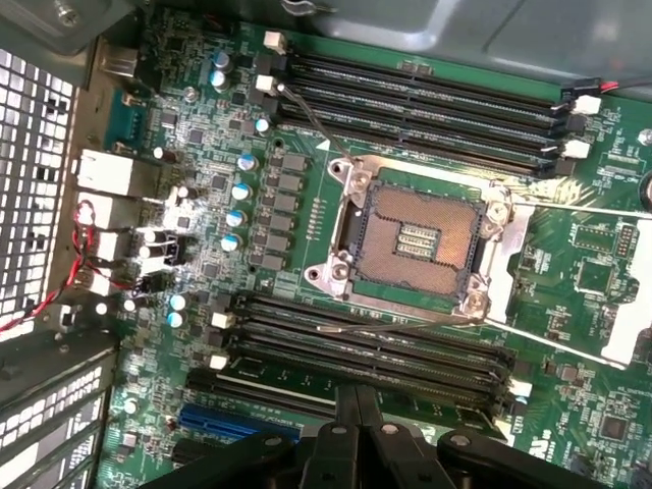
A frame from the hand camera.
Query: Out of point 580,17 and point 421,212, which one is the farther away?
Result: point 421,212
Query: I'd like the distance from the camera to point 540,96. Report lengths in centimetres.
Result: 19.5 cm
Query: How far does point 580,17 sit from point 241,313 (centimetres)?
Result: 19.1 cm
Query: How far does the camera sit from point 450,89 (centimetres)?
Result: 19.7 cm
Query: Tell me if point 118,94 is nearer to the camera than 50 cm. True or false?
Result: true
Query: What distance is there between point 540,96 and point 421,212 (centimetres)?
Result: 8.1 cm
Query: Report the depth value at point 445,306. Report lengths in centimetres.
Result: 20.6 cm
